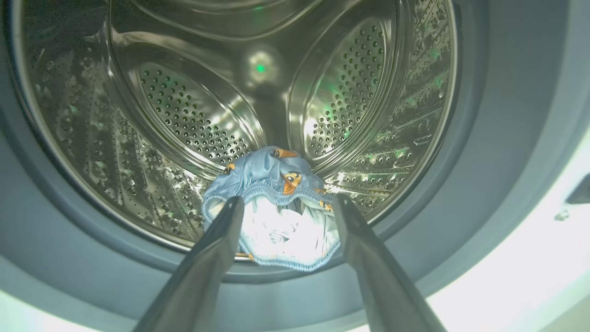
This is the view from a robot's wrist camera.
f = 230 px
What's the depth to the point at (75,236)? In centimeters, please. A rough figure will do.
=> 17
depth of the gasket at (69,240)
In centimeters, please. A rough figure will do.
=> 16
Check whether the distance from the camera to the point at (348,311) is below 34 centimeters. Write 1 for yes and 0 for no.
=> 1
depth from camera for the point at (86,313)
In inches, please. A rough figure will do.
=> 6
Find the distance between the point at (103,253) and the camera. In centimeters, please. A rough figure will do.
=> 18
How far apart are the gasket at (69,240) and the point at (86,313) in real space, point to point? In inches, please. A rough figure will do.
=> 2
